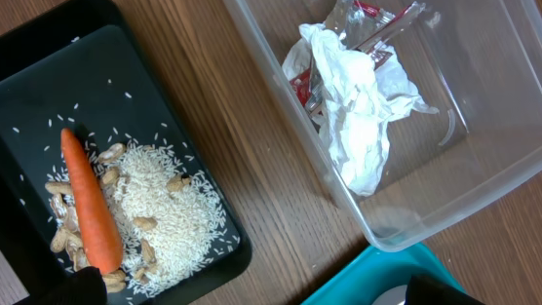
distance left right from fingers to the black tray at (18, 83)?
1) 220 mm left 2) 220 mm right
1

Which side of the fingers is the carrot at (97, 226) on, and how far over?
1) 140 mm right 2) 140 mm left
2

How much farther forward along the gripper's axis is the carrot at (97, 226) than the fingertips?
1) 159 mm 2) 270 mm
1

